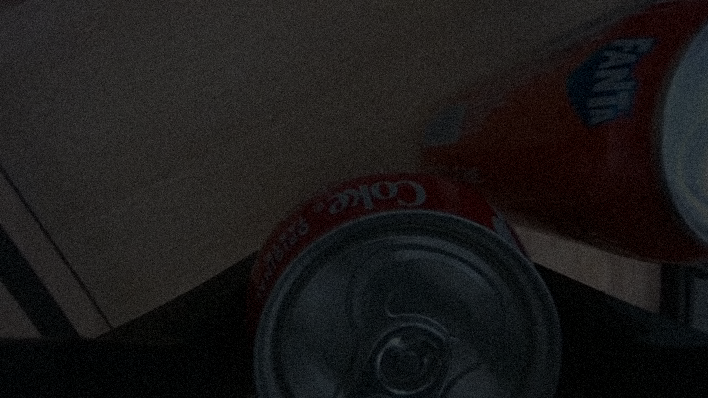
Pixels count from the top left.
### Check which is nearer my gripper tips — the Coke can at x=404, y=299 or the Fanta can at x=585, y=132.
The Coke can.

